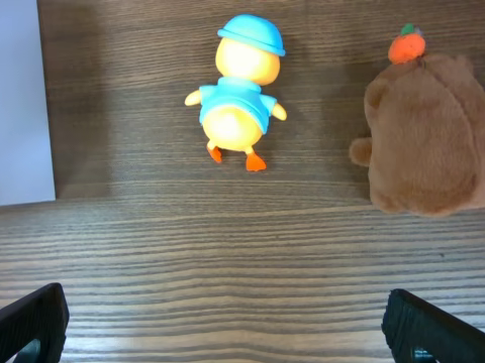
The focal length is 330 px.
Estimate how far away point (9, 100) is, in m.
0.252
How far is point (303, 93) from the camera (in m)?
0.279
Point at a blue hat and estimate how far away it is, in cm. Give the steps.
Pixel: (249, 29)
Opposite edges: (227, 22), (282, 40)
Apparent size = √((282 − 227)² + (40 − 22)²) = 58 px
Real size ≈ 4.3 cm
Depth = focal length × real size / apparent size = 330 × 4.3 / 58 = 24.5 cm
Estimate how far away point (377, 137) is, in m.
0.231
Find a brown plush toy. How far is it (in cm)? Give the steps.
Pixel: (438, 152)
Opposite edges: (397, 211), (474, 77)
Apparent size = √((474 − 397)² + (211 − 77)²) = 155 px
Real size ≈ 9.7 cm
Depth = focal length × real size / apparent size = 330 × 9.7 / 155 = 20.7 cm
